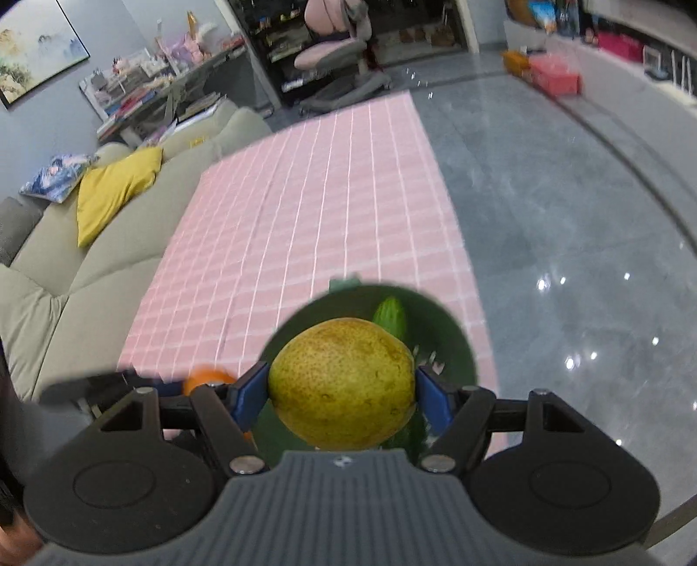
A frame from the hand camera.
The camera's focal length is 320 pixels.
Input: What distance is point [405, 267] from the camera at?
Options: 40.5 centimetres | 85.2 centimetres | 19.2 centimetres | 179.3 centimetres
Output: 40.5 centimetres
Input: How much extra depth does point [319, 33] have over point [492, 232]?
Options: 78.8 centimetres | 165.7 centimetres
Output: 78.8 centimetres
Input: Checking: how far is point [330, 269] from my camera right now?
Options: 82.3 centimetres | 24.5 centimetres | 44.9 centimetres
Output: 44.9 centimetres
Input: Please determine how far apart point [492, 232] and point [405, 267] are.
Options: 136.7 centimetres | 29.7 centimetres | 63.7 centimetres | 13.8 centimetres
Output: 63.7 centimetres
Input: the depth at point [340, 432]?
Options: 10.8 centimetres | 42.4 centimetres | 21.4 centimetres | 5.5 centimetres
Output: 10.8 centimetres
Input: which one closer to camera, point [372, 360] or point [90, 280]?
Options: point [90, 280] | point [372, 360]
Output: point [372, 360]
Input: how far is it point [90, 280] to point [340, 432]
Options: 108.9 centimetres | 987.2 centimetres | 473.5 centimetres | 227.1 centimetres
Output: 108.9 centimetres
